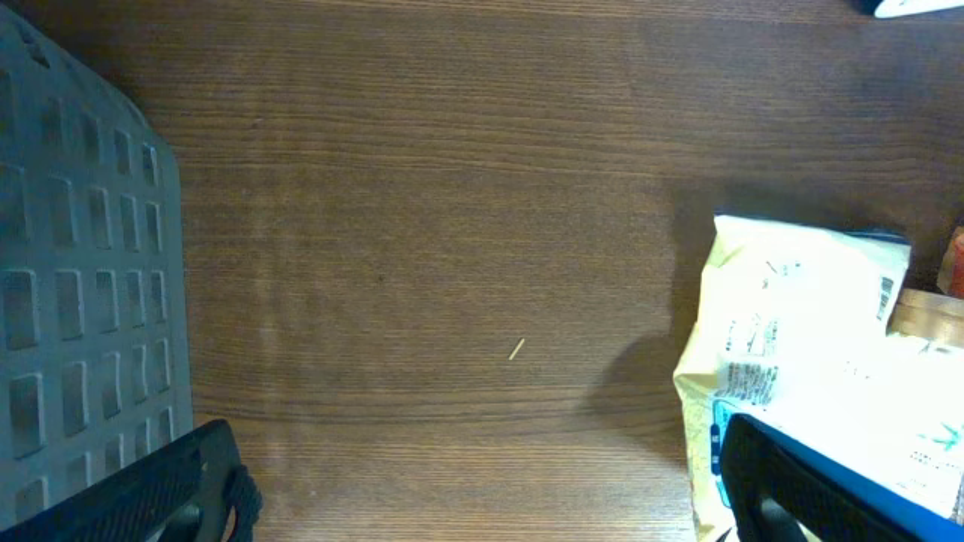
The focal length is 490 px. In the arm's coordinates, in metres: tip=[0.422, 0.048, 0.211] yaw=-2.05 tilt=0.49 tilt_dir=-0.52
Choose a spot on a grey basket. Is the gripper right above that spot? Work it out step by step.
Grey basket: pixel (95, 378)
Spot straight below the gripper: (474, 335)
Error right in the picture ≈ -0.170 m
Error up in the picture ≈ -0.012 m
Picture right, in the arm's axes = (cos(yaw), sin(yaw)) = (cos(-2.05), sin(-2.05)) = (-0.461, -0.887)
Picture up, in the arm's axes = (-sin(yaw), cos(yaw)) = (0.887, -0.461)
Move = error right * picture right + error up * picture up = -0.170 * (-0.461, -0.887) + (-0.012) * (0.887, -0.461) = (0.068, 0.156) m
Target = tip + move = (0.422, 0.048) + (0.068, 0.156) = (0.490, 0.204) m
Distance to move = sqrt(0.068^2 + 0.156^2) = 0.170 m
Lined up (within 0.02 m)? 0.170 >= 0.02, so no
